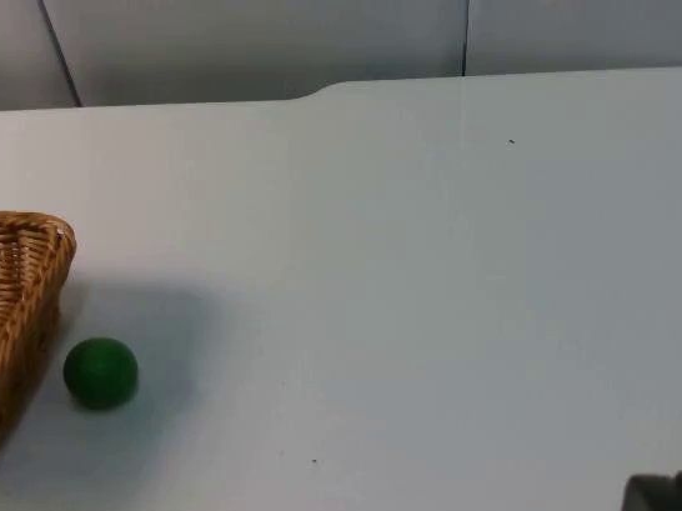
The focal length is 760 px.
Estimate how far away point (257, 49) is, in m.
0.79
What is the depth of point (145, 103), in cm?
83.1
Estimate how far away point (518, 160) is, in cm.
67.2
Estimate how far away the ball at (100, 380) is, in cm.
48.3
